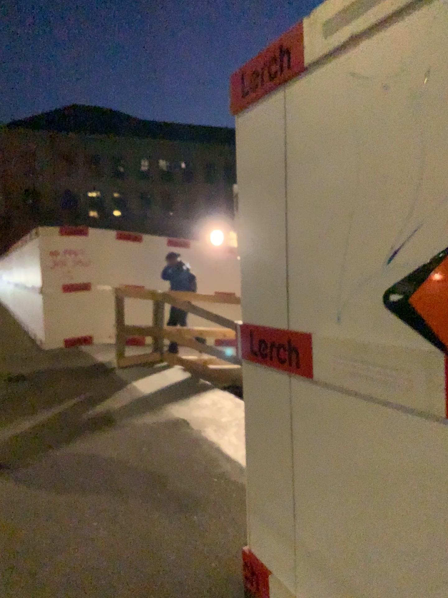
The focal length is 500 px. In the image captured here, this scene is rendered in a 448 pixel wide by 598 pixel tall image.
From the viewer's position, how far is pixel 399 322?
47.8 inches

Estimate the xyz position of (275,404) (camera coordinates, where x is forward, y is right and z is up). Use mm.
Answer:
(1112, 116, -247)

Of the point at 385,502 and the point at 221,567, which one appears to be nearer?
the point at 385,502

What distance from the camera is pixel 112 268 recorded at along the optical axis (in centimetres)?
100

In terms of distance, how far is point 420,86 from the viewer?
44.3 inches

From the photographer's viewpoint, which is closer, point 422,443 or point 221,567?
point 422,443

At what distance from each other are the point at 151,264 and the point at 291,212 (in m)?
0.30

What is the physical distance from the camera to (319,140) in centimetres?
96

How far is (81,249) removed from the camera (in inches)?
38.8

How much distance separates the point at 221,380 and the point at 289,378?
0.48ft

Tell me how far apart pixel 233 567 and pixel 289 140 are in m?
1.95

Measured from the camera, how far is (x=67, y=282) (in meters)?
1.00

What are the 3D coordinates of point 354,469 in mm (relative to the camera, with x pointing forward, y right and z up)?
(954, 250, -336)

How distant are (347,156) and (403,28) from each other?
288 mm

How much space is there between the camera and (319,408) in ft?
3.27

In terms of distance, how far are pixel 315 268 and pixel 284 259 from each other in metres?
0.06

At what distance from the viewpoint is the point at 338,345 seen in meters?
1.03

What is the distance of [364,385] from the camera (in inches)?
40.4

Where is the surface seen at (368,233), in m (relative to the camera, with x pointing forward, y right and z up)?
(1.02, 0.30, 0.12)

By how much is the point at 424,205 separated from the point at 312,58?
437mm

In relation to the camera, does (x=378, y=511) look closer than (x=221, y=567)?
Yes
